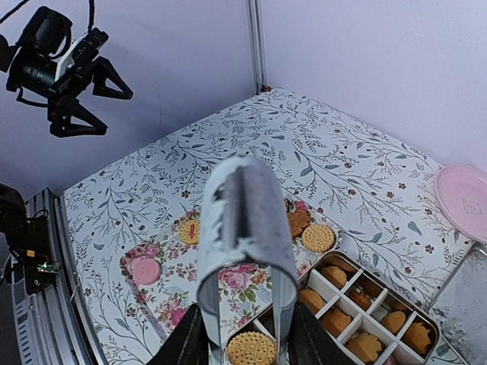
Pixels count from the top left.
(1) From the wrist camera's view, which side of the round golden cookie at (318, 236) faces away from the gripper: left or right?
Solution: Right.
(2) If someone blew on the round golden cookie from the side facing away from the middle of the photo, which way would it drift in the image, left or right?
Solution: Left.
